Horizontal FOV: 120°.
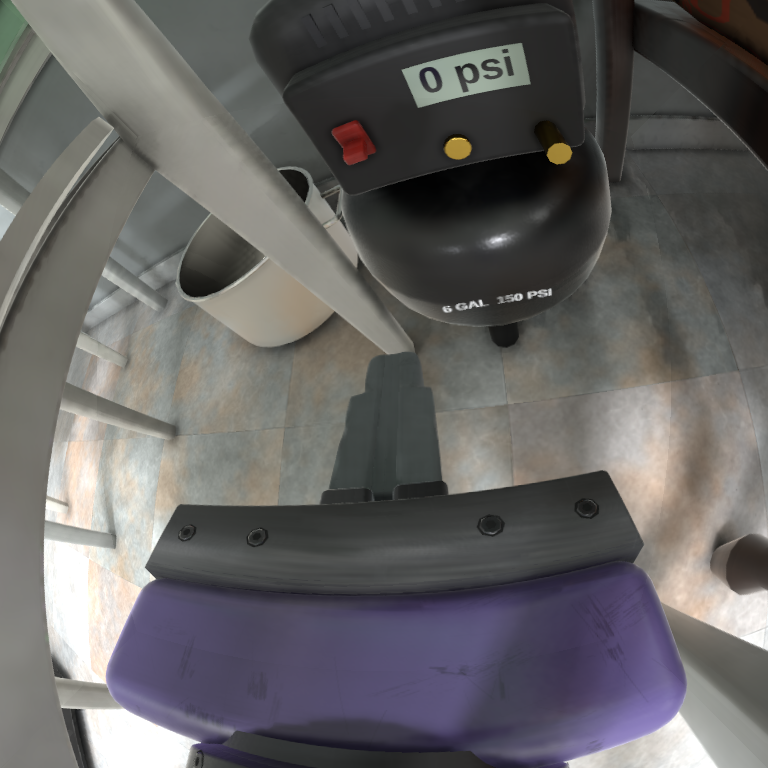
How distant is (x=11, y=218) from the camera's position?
529 millimetres

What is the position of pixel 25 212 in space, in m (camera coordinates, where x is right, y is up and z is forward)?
(-0.129, 0.062, 0.075)

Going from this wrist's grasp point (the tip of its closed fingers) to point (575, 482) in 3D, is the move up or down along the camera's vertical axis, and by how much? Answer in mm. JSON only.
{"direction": "down", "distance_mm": 19}

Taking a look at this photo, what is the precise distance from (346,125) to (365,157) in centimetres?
2.4

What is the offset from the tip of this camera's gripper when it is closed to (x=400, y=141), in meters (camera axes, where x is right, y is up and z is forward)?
(0.004, 0.155, 0.046)

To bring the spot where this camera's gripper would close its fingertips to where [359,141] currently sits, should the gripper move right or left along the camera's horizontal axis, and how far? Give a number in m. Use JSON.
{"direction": "left", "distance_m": 0.021}

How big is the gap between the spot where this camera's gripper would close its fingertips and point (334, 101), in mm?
173

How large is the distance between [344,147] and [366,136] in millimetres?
15

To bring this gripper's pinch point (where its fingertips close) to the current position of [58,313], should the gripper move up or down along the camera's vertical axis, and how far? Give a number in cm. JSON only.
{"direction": "up", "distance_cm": 2.6}

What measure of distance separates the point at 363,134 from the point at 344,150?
0.051 feet

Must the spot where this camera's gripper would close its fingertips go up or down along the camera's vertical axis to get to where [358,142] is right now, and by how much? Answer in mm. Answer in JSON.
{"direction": "up", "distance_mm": 147}

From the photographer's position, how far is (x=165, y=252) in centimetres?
76.1

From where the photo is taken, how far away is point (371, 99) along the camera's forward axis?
171 millimetres

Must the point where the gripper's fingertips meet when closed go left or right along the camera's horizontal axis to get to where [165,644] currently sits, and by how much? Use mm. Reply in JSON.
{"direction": "left", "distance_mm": 42}

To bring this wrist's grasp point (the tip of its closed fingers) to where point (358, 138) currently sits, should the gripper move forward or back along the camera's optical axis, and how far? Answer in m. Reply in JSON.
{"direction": "forward", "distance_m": 0.037}

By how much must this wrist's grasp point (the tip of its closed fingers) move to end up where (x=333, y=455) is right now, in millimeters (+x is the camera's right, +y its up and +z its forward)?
(-71, -93, 309)

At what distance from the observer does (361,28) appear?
0.481 ft

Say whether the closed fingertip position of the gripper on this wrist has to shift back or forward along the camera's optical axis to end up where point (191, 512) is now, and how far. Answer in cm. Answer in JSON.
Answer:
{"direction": "back", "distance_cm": 8.3}

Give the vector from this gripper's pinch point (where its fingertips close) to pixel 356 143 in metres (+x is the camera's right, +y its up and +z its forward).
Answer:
(-0.023, 0.146, 0.036)

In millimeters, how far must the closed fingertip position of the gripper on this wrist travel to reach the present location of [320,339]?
410
